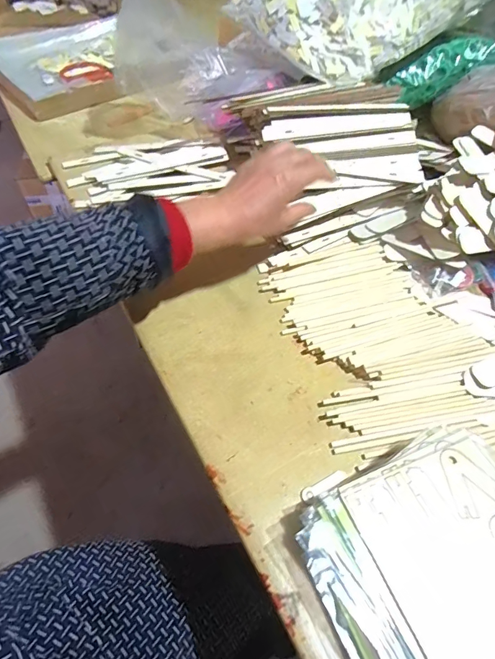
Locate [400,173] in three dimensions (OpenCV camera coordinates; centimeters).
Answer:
(19.7, -20.2, 53.4)

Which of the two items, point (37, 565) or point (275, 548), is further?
point (37, 565)

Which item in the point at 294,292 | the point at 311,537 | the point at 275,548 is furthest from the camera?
the point at 294,292

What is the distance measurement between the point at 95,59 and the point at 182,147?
1.242 feet

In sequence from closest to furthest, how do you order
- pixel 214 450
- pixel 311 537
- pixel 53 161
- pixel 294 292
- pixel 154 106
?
pixel 311 537 < pixel 214 450 < pixel 294 292 < pixel 53 161 < pixel 154 106

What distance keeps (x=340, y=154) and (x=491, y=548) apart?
1.548 ft

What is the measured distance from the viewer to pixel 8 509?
3.137 ft

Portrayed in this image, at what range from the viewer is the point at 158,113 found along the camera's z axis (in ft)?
2.389

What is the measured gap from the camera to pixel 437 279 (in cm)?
49.0

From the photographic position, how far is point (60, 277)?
0.317m

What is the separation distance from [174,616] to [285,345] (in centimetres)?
30.8

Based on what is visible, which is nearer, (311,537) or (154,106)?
(311,537)

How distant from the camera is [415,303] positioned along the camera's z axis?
479 millimetres

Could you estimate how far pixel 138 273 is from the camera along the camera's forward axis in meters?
0.355

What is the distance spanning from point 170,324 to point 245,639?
0.357 m

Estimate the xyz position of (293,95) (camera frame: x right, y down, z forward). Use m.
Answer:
(0.064, -0.335, 0.584)

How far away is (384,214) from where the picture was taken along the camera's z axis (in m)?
0.553

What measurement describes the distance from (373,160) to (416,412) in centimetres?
34.1

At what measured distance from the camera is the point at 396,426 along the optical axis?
391mm

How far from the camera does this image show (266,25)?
2.023ft

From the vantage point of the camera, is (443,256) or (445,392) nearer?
(445,392)

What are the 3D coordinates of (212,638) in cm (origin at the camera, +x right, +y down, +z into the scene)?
(-3.9, 33.6, 43.4)

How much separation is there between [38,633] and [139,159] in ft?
1.918
